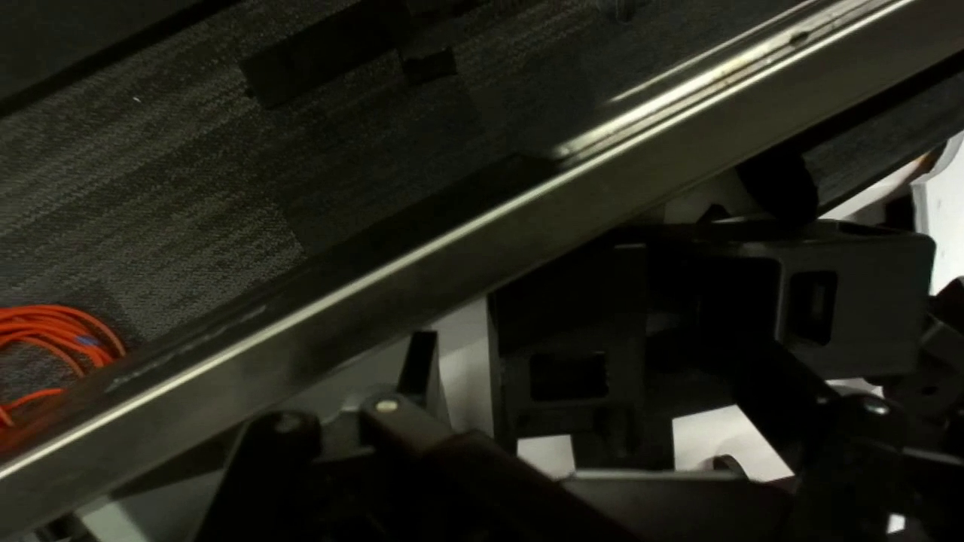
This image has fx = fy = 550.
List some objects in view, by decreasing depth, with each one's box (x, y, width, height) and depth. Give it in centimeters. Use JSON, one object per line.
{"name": "orange cable coil", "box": [0, 305, 126, 122], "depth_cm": 86.3}
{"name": "metal rail", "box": [0, 0, 964, 537], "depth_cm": 12.2}

